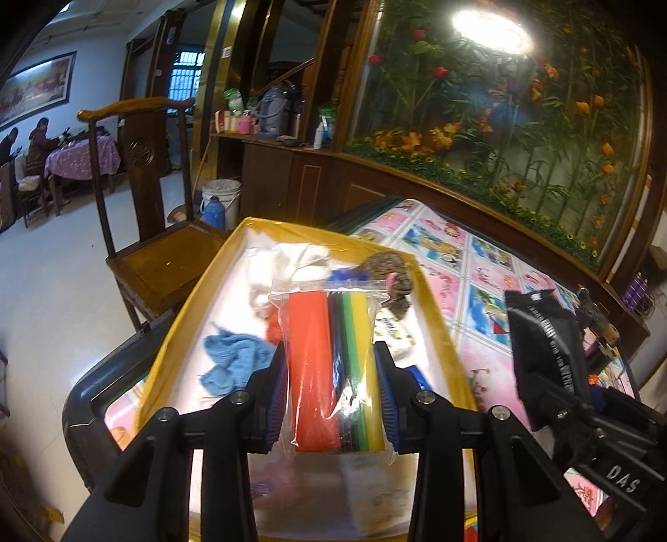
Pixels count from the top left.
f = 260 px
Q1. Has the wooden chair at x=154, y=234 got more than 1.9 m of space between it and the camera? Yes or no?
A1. no

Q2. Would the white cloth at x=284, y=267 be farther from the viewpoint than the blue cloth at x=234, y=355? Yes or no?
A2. yes

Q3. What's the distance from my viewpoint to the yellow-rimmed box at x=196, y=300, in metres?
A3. approximately 0.196 m

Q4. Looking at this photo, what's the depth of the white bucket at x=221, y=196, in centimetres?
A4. approximately 162.5 cm

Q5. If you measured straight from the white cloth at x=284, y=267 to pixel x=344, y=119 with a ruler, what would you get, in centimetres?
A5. approximately 142.9 cm

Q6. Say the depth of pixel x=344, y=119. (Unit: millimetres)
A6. approximately 1304 mm

